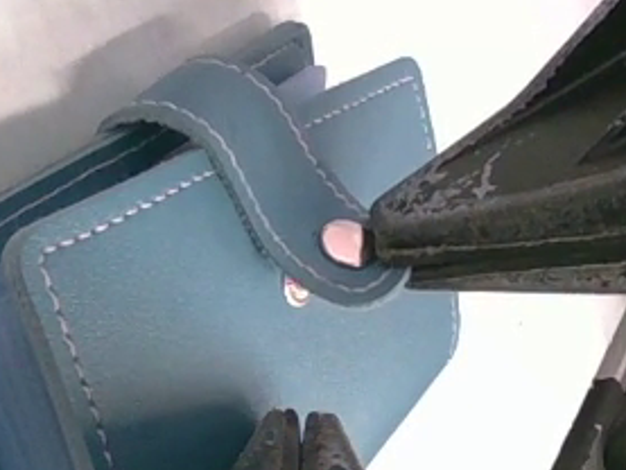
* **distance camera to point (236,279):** 13.9 centimeters.
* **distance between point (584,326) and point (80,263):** 26.9 centimeters.
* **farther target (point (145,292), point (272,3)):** Point (272,3).
